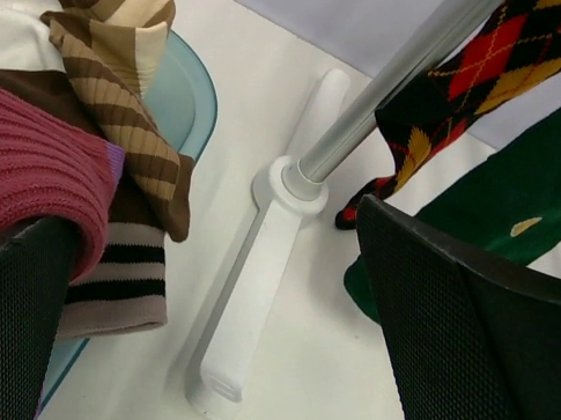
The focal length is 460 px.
Q: How far left or right should I steer the arm to line up with the sock @ (532,194) in m?
A: right 0.145
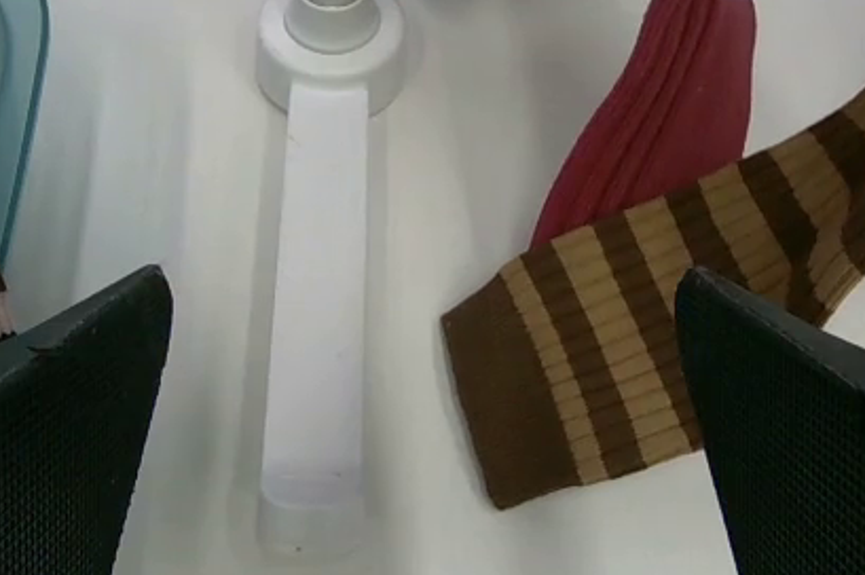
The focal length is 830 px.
Q: How far left or right should I steer the arm to line up with the sock @ (563,356) in m?
A: right 0.040
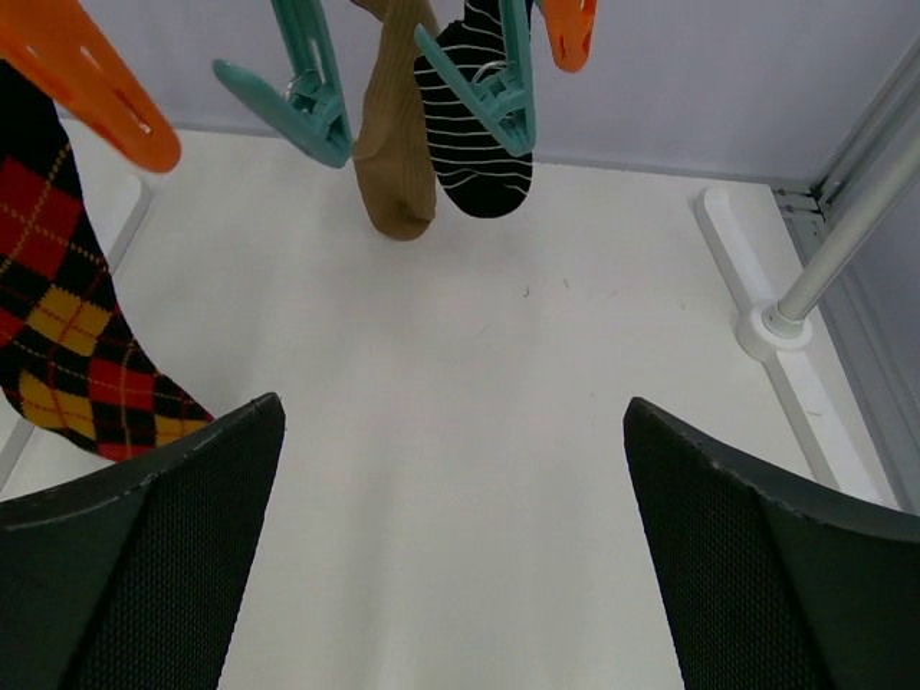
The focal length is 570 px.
Q: How far left or right should I steer the arm to line up with the striped sock @ (483,178) in m?
A: right 0.015
